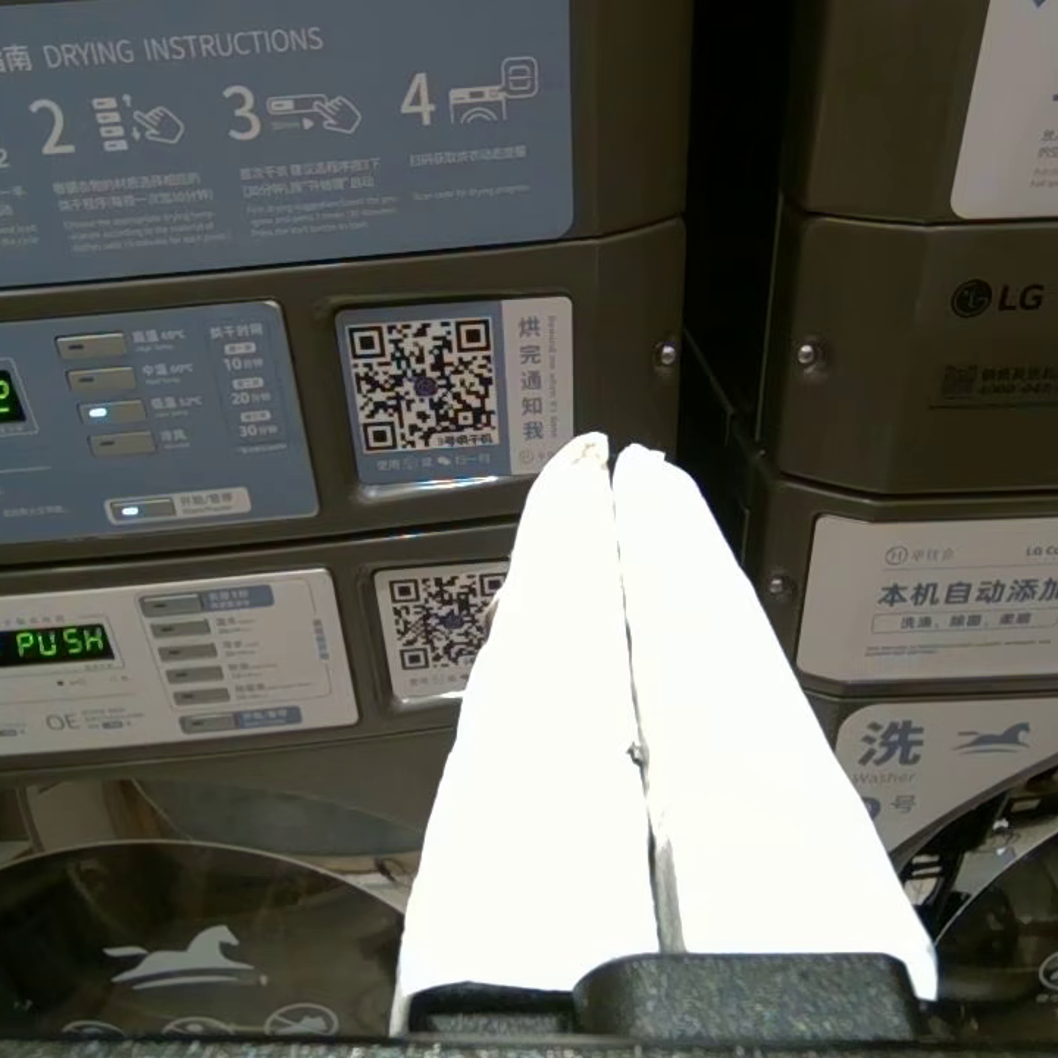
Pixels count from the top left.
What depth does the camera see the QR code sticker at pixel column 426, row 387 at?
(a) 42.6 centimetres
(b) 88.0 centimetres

(a) 42.6 centimetres

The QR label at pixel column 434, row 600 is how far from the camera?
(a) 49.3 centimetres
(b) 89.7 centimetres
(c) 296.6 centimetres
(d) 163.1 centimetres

(a) 49.3 centimetres

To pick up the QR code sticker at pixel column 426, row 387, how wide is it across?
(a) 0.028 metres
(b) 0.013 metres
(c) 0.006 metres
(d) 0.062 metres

(d) 0.062 metres

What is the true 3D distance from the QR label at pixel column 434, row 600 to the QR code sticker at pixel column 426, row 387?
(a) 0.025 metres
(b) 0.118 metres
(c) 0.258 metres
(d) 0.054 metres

(b) 0.118 metres

